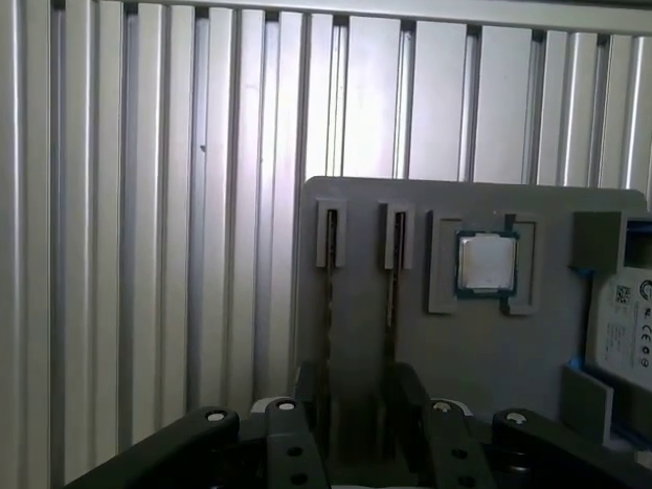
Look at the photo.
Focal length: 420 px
- How far away does the long thin dark ram stick @ (331, 280) sit from the point where this was shot? Answer NOT_FOUND if you can't see it.
- From where the picture was taken, the long thin dark ram stick @ (331, 280) is about 234 mm away.
- So how far away from us is the square silver processor chip in this picture? Answer NOT_FOUND if you can't see it.
- The range from the camera to the square silver processor chip is 230 mm.
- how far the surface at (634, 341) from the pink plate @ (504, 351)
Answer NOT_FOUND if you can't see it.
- NOT_FOUND
- The surface at (628, 402) is how far from the camera?
- The camera's distance to the surface at (628, 402) comes out to 210 mm.
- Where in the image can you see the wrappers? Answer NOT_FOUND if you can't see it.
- NOT_FOUND
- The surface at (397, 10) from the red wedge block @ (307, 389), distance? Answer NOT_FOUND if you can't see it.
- NOT_FOUND
